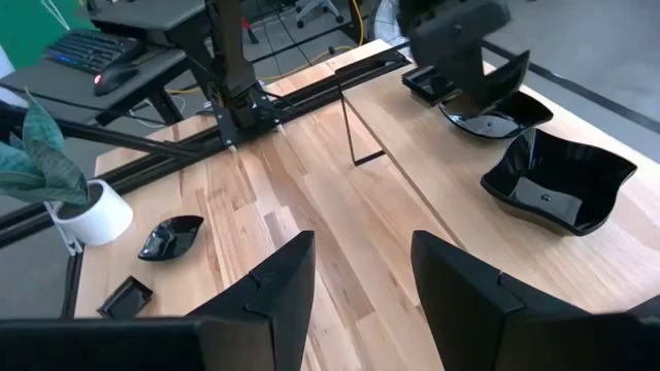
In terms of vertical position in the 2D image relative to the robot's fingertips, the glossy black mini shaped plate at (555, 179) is further up.
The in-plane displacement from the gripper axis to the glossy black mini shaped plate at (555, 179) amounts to 19 centimetres to the right and 4 centimetres down.
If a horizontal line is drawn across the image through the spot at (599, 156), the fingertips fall below it.
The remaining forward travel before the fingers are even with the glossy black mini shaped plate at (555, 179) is 19 centimetres.
